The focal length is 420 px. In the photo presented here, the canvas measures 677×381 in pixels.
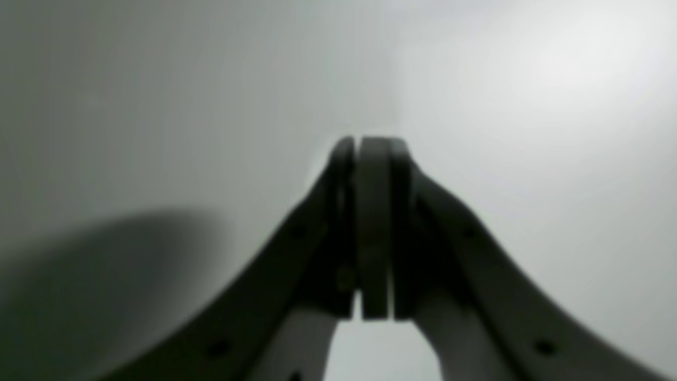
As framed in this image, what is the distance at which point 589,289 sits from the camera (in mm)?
191

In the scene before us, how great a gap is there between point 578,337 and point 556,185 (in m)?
0.14

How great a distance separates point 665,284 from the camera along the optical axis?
19.7cm

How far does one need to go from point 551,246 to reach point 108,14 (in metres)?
0.19

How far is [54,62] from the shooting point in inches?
5.56

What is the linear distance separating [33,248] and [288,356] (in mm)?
122

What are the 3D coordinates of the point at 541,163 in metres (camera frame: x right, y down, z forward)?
(0.091, -0.012, 0.180)

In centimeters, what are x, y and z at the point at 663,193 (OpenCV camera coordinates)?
(16.0, 0.1, 19.0)

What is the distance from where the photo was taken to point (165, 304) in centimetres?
16.0

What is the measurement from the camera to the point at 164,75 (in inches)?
5.78

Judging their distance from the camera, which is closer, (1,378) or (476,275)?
(476,275)

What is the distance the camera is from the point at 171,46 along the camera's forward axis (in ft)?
0.48

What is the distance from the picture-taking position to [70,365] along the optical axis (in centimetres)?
15.6

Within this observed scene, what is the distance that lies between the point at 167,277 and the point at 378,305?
0.10 m

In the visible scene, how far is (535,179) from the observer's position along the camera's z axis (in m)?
0.18

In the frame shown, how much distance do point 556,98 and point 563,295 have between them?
0.09m

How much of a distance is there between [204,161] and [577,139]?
0.517 ft

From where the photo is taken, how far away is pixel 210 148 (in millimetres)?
153

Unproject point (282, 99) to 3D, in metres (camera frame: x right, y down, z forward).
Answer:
(-0.019, -0.033, 0.156)

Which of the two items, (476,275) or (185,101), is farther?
(185,101)
